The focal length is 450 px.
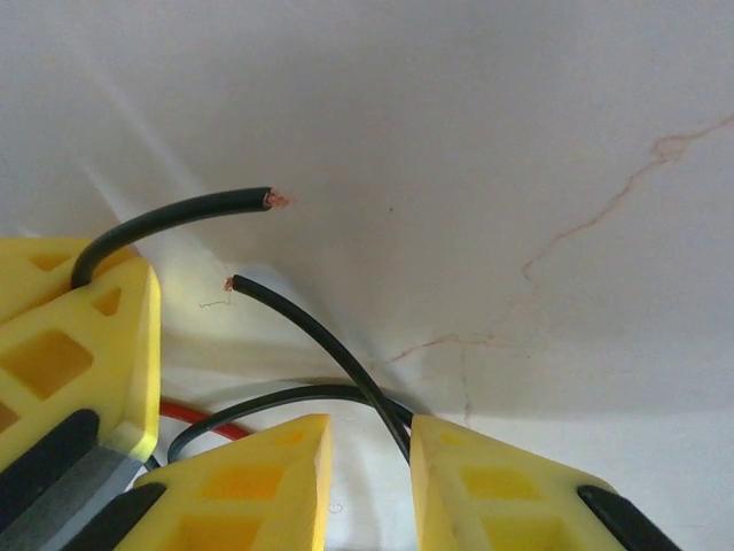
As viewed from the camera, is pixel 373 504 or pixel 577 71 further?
pixel 373 504

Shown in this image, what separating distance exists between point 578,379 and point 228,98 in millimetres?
85

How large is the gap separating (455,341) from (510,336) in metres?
0.011

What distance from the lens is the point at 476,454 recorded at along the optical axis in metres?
0.074

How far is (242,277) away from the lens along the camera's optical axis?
93 millimetres

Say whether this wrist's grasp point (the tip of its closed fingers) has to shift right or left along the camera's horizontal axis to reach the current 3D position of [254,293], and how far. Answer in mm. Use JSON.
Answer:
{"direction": "left", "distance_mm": 24}

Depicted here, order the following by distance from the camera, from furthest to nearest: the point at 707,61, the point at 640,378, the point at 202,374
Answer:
the point at 202,374 → the point at 640,378 → the point at 707,61

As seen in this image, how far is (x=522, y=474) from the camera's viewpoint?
0.229ft

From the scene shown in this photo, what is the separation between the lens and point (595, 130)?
0.069 meters

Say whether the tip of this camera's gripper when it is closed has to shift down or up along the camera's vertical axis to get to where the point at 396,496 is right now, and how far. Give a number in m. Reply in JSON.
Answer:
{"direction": "down", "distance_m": 0.023}

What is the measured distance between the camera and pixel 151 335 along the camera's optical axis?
8.8cm

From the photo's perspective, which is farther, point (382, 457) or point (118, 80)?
point (382, 457)

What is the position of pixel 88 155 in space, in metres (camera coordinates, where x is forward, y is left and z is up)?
(0.088, 0.054, 0.024)

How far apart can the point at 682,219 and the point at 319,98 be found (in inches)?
2.48

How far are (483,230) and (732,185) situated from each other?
1.49 inches

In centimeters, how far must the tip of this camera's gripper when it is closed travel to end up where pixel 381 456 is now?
1.9

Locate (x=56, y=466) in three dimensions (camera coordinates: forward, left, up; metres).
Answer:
(0.062, 0.043, -0.026)

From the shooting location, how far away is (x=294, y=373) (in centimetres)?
10.3

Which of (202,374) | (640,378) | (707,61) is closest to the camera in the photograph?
(707,61)

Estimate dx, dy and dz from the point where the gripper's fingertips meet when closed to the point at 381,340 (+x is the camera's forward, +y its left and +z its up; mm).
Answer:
(1, -2, 20)

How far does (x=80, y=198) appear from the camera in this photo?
3.66 inches

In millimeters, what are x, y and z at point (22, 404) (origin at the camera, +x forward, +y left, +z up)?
(66, 50, -19)

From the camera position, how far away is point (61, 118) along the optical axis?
0.281 ft

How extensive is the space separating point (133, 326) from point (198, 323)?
0.021m

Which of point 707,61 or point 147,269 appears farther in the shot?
point 147,269

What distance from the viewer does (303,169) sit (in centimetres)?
8.1

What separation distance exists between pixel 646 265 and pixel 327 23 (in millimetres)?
67
